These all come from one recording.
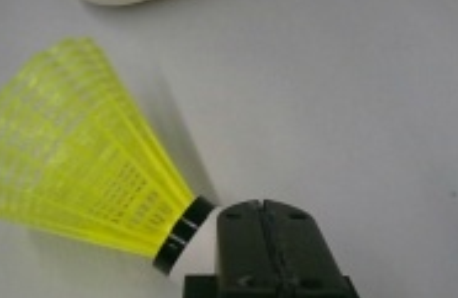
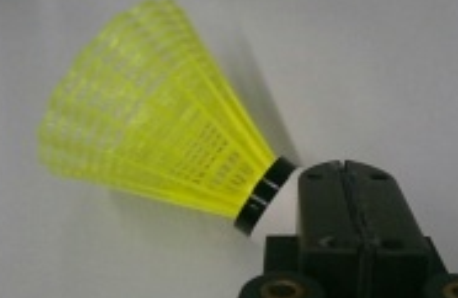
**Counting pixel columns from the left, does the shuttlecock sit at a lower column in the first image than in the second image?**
Yes

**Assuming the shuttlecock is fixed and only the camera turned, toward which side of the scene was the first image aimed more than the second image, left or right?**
Right

